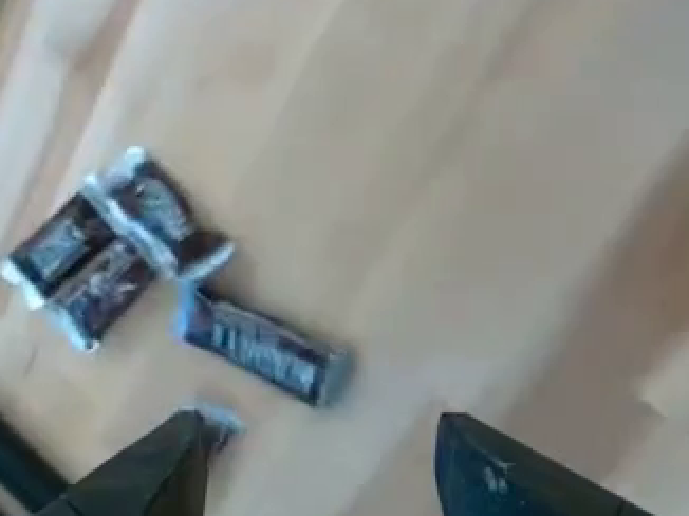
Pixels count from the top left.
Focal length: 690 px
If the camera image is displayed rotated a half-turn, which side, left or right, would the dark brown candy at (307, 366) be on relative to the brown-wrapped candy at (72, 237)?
Left.
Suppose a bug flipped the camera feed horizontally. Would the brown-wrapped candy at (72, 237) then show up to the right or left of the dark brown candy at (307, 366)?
Right.
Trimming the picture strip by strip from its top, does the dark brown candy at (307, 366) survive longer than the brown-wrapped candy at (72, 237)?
Yes.
